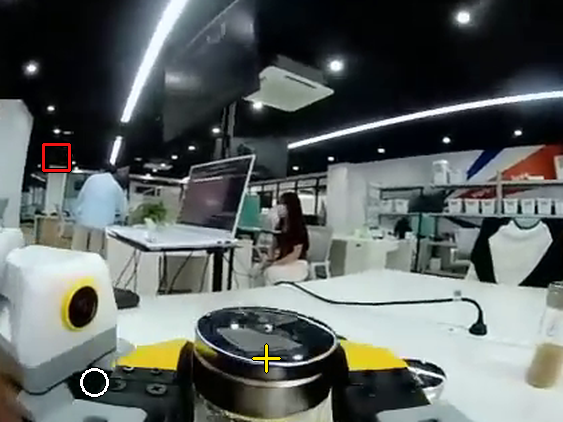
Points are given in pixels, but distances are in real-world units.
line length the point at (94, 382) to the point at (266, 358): 0.11 m
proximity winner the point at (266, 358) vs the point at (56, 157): the point at (266, 358)
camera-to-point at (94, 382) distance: 0.11 m
